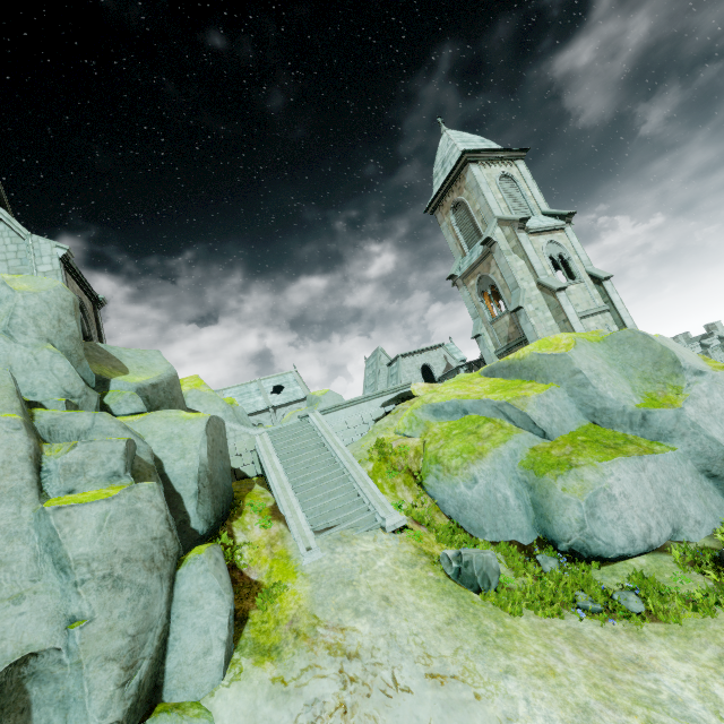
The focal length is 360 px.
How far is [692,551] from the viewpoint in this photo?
10.4 meters

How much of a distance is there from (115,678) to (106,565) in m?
1.65

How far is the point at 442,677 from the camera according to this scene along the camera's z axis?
6.77m

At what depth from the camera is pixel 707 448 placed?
37.2ft

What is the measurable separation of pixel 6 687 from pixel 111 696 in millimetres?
1371

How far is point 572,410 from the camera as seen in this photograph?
542 inches

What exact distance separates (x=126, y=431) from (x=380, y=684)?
25.1ft

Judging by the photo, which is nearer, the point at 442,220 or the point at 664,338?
the point at 664,338

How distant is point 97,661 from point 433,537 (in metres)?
8.31

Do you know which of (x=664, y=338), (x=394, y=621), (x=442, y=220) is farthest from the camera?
(x=442, y=220)

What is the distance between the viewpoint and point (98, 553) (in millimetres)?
6047

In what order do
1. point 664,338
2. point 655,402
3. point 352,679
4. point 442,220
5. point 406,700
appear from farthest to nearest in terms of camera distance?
point 442,220
point 664,338
point 655,402
point 352,679
point 406,700

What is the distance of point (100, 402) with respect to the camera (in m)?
10.7

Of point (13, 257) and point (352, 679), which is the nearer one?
point (352, 679)

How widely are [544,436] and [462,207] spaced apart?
18.6 meters

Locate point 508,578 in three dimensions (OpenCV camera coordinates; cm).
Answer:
(400, 592, 989)

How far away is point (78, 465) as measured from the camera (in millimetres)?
6887

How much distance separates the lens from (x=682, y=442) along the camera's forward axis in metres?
11.7

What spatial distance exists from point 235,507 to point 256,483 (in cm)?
261

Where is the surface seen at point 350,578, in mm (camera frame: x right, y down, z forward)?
(-296, 5391, 9008)

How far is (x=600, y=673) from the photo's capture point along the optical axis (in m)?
7.06

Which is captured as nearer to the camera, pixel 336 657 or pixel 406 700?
pixel 406 700

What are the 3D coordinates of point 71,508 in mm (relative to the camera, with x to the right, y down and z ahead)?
(-4906, 2477, 6121)
